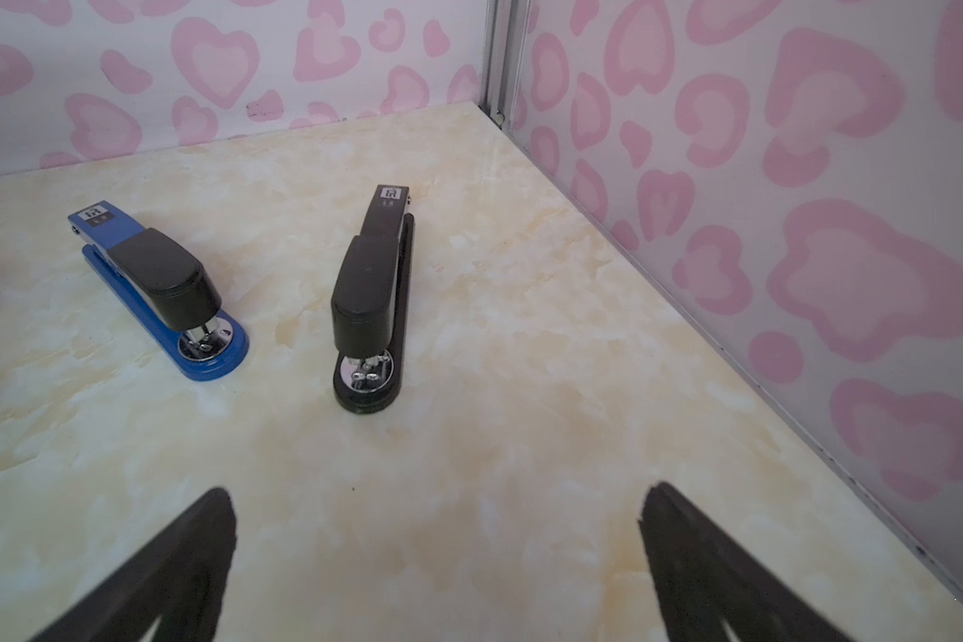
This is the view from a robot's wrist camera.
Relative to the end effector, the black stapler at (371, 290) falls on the left.
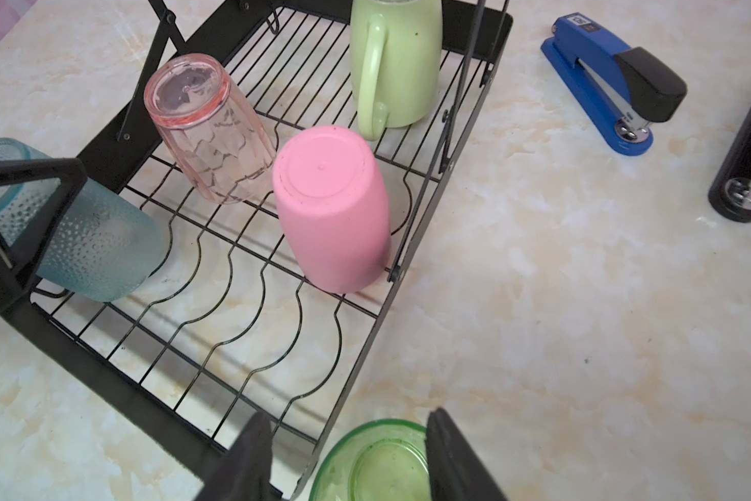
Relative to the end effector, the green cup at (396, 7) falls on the right.
